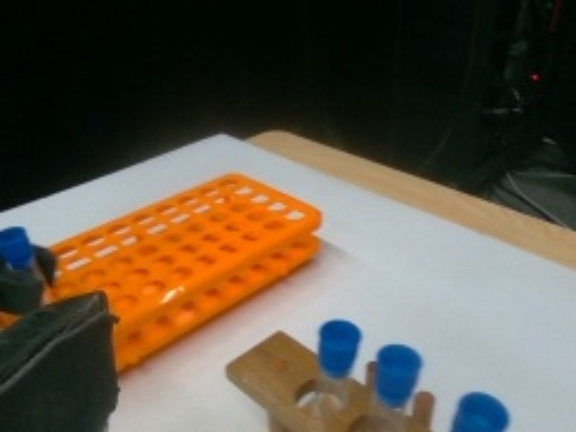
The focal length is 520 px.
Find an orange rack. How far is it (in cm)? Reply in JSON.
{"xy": [185, 256], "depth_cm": 38.1}
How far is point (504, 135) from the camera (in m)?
1.859
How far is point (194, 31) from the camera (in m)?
1.364
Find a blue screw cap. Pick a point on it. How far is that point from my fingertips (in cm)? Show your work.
Where the fingertips would meet: pixel (351, 312), depth ≈ 11.2 cm
Blue screw cap: pixel (338, 334), depth ≈ 19.6 cm
Ahead = object depth - fingertip depth = 19.6 - 11.2 = 8.4 cm
Right of the fingertips ≈ 0.2 cm
Down from the fingertips ≈ 1.3 cm
Total distance = √(ahead² + right² + down²) = √(8.4² + 0.2² + 1.3²) = 8.5 cm
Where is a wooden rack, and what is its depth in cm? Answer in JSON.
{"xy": [275, 371], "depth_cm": 23.3}
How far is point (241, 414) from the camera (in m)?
0.321
